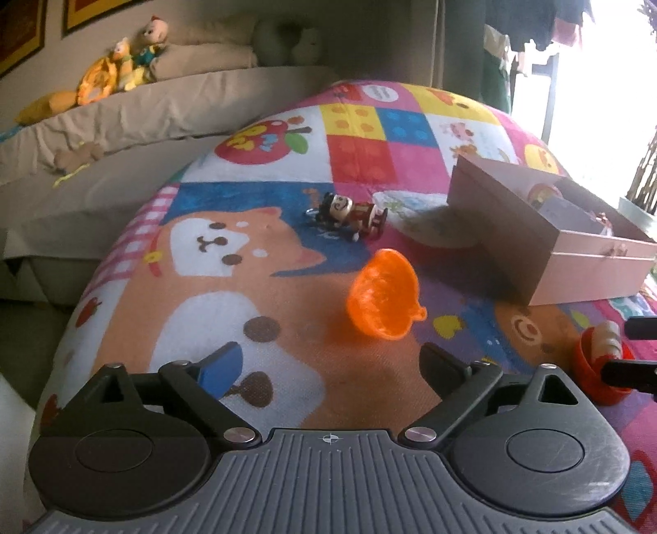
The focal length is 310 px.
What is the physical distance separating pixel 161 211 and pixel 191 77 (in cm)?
104.3

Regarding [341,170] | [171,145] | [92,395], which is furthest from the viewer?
[171,145]

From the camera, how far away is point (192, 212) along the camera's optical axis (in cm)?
30.4

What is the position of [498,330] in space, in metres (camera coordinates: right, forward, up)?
(0.117, 0.187, -0.041)

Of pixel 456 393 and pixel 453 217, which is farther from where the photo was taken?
pixel 453 217

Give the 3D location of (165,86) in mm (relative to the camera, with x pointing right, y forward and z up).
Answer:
(-674, 963, 757)

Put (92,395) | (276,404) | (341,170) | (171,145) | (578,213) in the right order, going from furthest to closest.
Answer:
1. (171,145)
2. (341,170)
3. (578,213)
4. (276,404)
5. (92,395)

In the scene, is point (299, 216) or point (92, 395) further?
point (299, 216)

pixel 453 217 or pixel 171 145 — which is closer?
pixel 453 217

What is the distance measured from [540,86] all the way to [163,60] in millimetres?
3069

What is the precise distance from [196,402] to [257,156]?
0.372 metres

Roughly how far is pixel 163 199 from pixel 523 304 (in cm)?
38.1

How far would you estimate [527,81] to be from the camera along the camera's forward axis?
2208 millimetres

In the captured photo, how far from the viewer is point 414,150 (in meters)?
0.456

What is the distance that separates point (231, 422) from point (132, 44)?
1.721 meters

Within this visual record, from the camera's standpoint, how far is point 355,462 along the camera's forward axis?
0.172ft

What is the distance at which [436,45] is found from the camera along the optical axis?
0.701m

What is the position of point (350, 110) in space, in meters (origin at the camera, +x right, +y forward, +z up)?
(0.036, 0.471, 0.271)

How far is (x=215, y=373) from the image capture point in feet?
0.360

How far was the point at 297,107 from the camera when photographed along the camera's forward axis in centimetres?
47.9

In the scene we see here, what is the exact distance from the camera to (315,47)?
3.398ft

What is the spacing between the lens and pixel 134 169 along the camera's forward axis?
2.459 feet

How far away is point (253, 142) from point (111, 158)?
3.069ft
